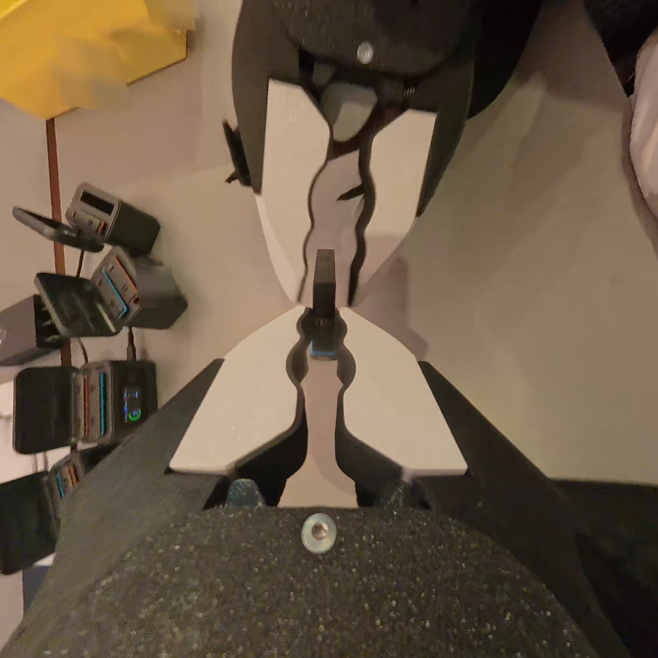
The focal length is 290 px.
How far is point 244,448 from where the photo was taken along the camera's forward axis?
0.216ft

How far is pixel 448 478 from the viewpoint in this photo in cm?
6.2

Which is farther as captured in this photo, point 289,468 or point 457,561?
point 289,468

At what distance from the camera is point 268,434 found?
69mm

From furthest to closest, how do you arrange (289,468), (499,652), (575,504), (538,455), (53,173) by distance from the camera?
1. (53,173)
2. (538,455)
3. (575,504)
4. (289,468)
5. (499,652)

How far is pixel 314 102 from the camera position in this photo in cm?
11.7

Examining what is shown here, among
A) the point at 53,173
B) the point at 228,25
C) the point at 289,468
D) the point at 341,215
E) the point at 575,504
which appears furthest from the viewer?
the point at 53,173

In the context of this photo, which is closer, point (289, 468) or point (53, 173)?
point (289, 468)

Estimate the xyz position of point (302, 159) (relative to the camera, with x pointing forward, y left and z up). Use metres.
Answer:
(0.124, 0.012, 0.072)

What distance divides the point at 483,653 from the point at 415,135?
15.5cm

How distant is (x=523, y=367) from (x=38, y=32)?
1.856 feet

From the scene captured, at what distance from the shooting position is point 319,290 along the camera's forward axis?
129mm

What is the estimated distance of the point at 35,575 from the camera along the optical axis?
1.112 feet

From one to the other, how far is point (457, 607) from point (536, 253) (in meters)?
0.235

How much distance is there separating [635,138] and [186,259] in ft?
1.236

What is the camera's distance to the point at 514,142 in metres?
0.224

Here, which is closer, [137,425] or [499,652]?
[499,652]

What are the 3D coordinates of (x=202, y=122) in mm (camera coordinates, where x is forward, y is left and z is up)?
(326, 143, 232)

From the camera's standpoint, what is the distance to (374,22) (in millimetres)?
107

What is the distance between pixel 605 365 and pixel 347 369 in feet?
0.655

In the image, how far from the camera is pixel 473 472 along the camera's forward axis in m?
0.064

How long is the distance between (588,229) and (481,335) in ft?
0.324

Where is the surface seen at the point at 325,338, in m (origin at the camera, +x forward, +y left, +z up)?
(0.137, 0.002, -0.005)
